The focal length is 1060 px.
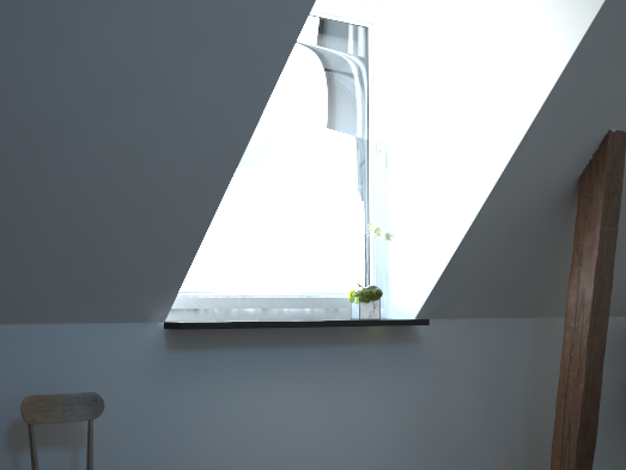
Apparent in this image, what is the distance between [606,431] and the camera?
20.4ft

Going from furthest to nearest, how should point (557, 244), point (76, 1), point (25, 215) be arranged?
point (557, 244), point (25, 215), point (76, 1)

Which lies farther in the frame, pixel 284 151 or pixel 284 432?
pixel 284 151

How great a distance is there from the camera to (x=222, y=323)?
4434 millimetres

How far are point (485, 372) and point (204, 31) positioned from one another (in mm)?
2792

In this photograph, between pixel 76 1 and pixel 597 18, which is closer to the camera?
pixel 76 1

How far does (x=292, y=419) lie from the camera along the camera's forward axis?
4.79 m

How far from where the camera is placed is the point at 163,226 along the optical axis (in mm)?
4042

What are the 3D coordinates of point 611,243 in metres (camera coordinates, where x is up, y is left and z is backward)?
(-0.04, -1.45, -5.19)

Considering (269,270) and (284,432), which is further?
(269,270)

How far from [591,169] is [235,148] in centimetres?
204

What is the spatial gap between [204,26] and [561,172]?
2272 mm

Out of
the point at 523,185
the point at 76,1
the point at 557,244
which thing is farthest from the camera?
the point at 557,244

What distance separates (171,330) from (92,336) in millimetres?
363

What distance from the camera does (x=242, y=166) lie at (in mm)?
21034

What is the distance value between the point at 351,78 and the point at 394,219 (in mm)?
5743

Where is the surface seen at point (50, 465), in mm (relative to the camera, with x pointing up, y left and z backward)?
(-869, 990, -4053)

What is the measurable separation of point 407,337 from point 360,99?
6100 mm

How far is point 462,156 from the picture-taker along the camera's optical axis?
200 inches

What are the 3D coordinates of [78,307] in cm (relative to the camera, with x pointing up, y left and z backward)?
(-28, 90, -409)

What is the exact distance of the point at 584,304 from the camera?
204 inches

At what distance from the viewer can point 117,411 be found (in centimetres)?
424

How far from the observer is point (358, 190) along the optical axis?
71.3 ft
